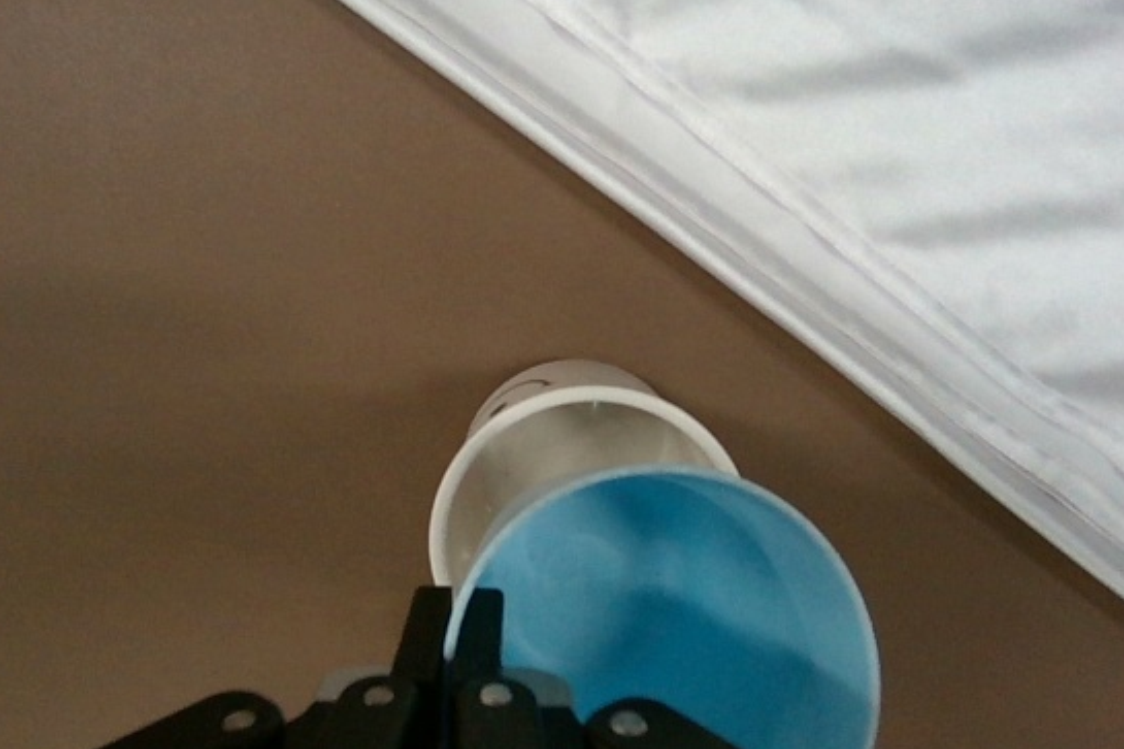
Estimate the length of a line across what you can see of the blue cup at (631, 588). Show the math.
True span ≈ 7.5 cm
Edges: (484, 539), (877, 671)
Span in pixels = √((877 − 484)² + (671 − 539)²) = 415 px
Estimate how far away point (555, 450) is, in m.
0.233
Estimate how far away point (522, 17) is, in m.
0.291
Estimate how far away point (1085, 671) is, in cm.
32.3
